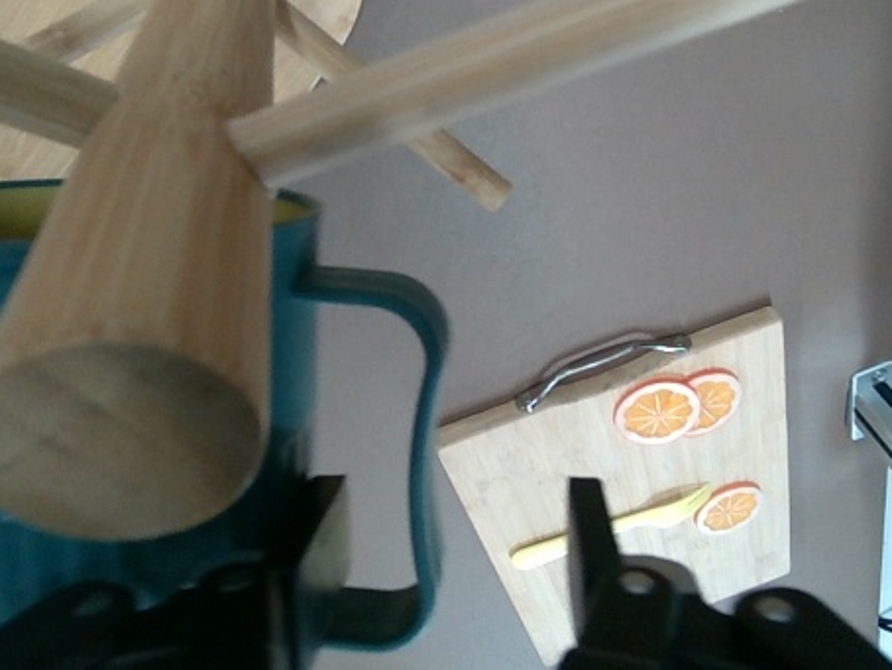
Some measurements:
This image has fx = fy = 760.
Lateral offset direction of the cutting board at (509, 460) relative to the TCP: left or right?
right
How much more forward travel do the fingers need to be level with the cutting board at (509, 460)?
33.0 centimeters
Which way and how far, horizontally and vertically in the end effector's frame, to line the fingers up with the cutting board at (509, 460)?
right: 1.5 centimeters, down: 10.1 centimeters
